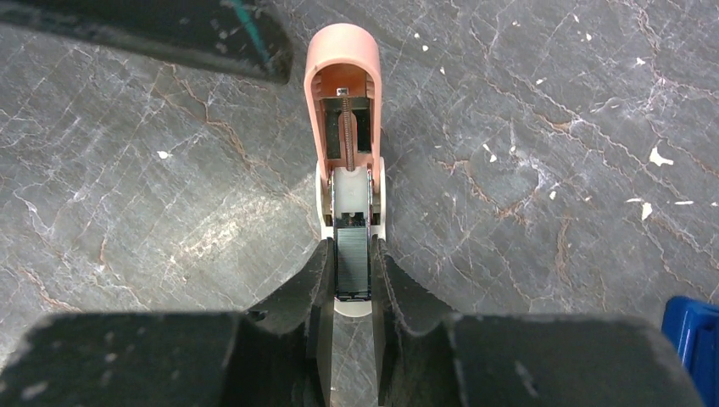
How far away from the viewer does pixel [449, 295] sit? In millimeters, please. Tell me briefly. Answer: I'd say 161 mm.
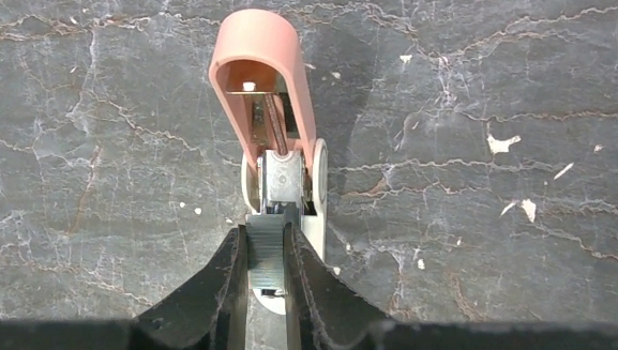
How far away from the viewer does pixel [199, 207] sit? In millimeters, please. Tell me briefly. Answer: I'd say 187 mm.
